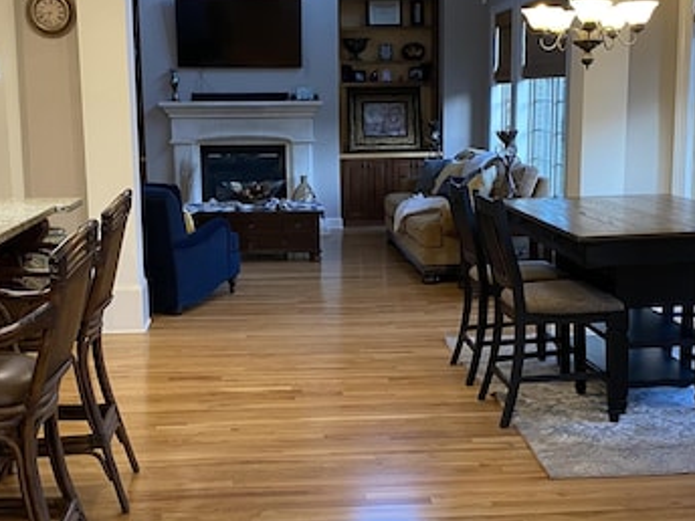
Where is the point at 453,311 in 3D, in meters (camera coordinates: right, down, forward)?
(0.71, 0.34, 6.27)

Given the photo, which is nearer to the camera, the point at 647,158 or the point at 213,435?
the point at 213,435

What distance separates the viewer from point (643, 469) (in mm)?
3550

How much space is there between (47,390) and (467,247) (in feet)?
8.48

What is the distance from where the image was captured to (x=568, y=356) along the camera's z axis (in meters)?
4.66

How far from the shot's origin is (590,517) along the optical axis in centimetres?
316

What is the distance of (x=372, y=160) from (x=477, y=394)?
612 cm

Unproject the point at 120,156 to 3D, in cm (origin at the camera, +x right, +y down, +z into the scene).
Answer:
(-135, -62, 558)

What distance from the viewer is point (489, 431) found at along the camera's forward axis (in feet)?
13.1

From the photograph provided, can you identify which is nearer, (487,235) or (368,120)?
(487,235)

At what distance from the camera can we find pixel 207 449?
151 inches

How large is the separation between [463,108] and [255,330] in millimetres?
5222

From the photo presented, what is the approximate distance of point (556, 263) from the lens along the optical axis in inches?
192

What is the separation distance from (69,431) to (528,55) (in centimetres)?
591

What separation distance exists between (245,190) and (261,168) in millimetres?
1082

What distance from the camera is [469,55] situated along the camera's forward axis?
1023cm

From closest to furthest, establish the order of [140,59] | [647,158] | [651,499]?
1. [651,499]
2. [647,158]
3. [140,59]

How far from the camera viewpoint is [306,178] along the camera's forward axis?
388 inches

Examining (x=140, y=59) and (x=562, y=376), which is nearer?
(x=562, y=376)

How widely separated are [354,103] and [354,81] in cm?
24

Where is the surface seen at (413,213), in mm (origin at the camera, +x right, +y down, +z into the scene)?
(524, -379, 7524)

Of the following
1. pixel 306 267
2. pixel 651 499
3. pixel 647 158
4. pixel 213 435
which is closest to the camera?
pixel 651 499

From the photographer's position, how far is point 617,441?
3836 millimetres
